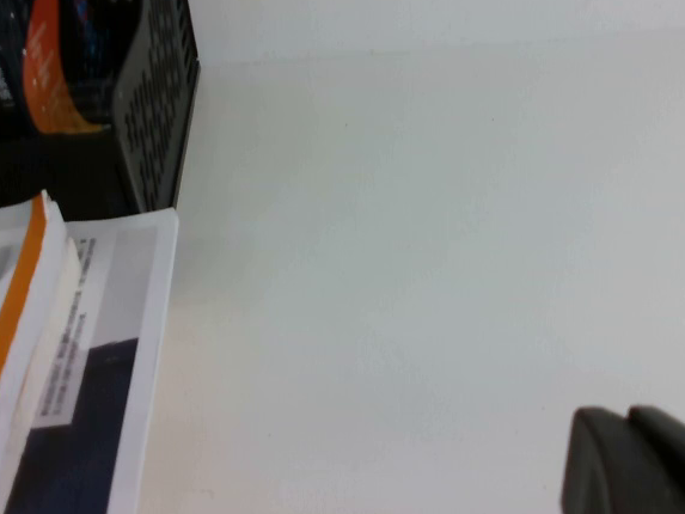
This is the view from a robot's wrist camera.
> Who is nearer to the camera, pixel (557, 337) or pixel (201, 23)? Format: JSON
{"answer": "pixel (557, 337)"}
> how far pixel (509, 176) from pixel (557, 337)
(in meters) Format: JSON
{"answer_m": 0.134}
> What's the distance from my viewpoint to pixel (673, 123)? (in meters) Format: JSON
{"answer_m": 0.484}
> Is pixel (433, 444) nearer than 0.1 meters to the camera or not? Format: JSON
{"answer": false}
> does pixel (509, 176) exceed 0.2 meters in distance from the camera
Format: JSON
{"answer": true}
